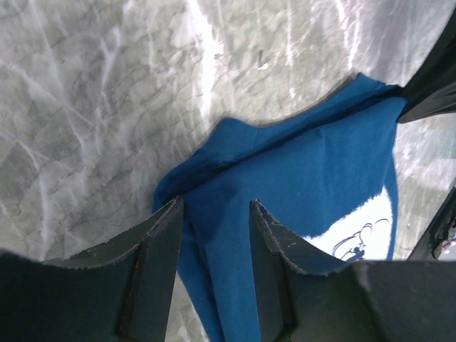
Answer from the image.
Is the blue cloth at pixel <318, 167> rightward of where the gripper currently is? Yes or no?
yes
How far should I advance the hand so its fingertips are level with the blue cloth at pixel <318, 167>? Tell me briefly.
Approximately 5.2 cm.
